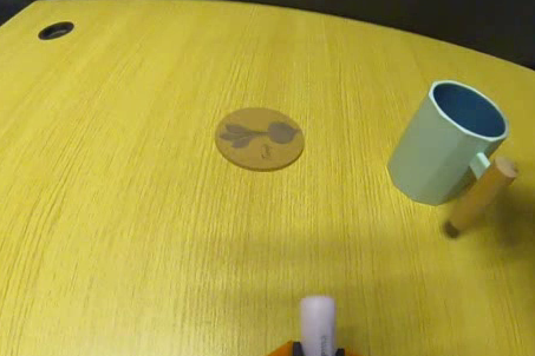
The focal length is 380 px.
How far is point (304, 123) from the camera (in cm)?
38.0
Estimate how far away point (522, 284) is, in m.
0.320
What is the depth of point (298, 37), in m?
0.497
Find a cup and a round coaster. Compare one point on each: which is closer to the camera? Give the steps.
Cup: at (452, 137), depth ≈ 28.4 cm
Round coaster: at (259, 137), depth ≈ 34.9 cm
Compare the depths: 28.4 < 34.9
Answer: cup
